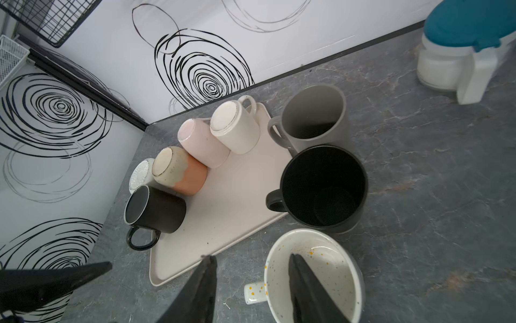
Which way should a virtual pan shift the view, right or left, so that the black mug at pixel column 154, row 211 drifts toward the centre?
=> left
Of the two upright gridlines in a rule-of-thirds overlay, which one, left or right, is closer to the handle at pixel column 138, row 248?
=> left
